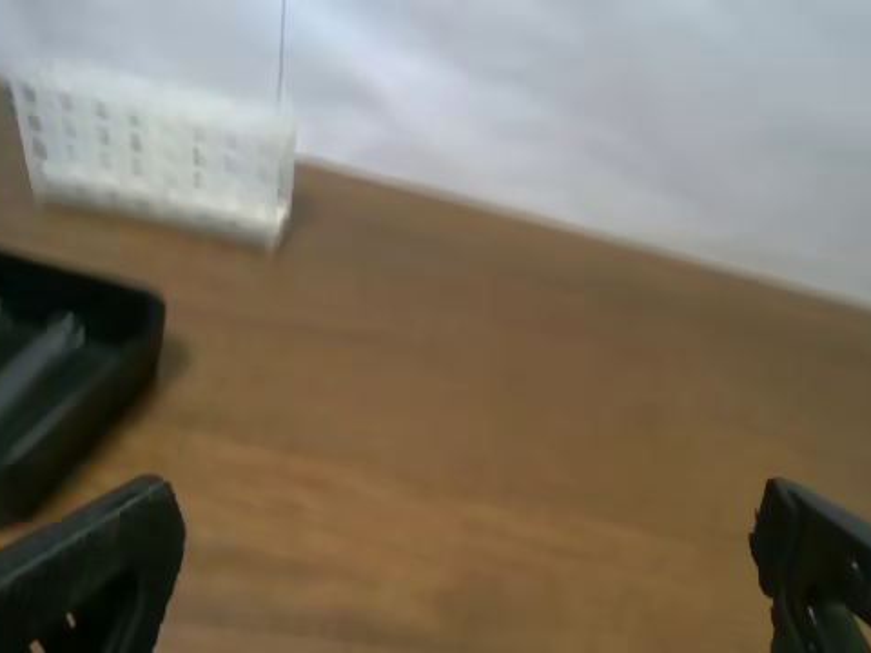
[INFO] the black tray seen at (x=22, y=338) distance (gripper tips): 12.1 in
